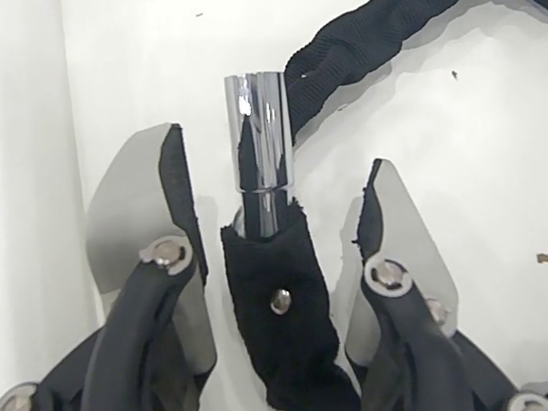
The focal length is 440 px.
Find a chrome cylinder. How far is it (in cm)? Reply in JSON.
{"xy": [257, 141], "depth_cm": 12.1}
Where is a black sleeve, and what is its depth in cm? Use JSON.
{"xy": [283, 317], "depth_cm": 11.8}
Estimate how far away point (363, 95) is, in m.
0.174
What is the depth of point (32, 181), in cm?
14.4
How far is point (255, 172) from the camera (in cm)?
12.1
